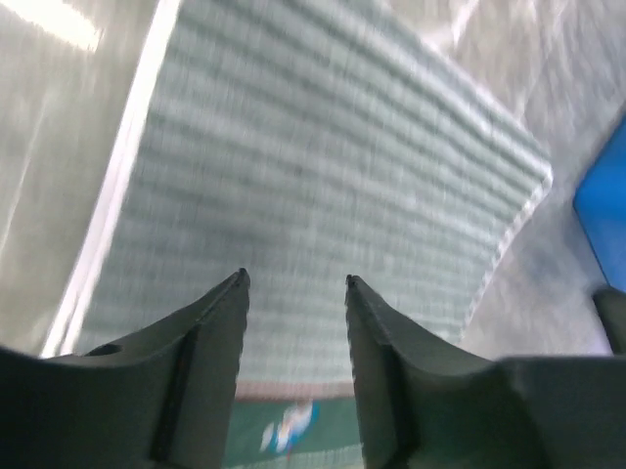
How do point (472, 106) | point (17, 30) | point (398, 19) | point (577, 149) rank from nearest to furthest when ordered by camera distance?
1. point (17, 30)
2. point (398, 19)
3. point (472, 106)
4. point (577, 149)

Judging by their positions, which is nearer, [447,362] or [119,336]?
[447,362]

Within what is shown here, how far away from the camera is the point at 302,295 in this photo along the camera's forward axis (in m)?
0.274

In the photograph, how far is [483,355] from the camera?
0.466 m

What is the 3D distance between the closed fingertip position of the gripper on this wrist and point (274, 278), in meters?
0.110

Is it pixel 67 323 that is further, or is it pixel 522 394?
pixel 67 323

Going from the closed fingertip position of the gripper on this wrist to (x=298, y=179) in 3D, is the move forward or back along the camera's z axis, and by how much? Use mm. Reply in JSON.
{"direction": "forward", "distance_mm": 92}

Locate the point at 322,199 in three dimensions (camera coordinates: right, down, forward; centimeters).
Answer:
(0.7, -2.5, 25.5)

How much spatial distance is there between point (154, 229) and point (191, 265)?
31 millimetres

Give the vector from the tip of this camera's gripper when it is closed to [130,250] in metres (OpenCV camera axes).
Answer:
(-0.091, -0.010, 0.056)

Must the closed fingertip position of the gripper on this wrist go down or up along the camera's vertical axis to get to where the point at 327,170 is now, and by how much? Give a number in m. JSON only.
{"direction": "up", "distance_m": 0.061}

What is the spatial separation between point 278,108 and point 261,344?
15.9cm

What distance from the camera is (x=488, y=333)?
0.454m

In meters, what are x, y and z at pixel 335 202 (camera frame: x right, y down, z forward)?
(0.017, -0.023, 0.262)

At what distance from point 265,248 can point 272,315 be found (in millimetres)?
51

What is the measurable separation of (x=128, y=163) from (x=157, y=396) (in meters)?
0.154

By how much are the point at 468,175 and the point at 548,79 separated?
125 mm

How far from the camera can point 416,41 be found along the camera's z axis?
0.259 metres

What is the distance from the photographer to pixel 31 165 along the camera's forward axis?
0.561ft

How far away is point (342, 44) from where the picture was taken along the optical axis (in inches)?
9.10

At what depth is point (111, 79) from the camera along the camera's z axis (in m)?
0.176

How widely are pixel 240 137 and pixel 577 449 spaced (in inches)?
8.20

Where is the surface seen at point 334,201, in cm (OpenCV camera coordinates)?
(1.5, -2.4, 26.1)

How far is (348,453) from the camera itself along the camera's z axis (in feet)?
1.251

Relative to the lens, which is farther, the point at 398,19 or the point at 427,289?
the point at 427,289

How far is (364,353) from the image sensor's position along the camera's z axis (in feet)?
0.341

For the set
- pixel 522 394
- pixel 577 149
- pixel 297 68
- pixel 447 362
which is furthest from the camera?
pixel 577 149
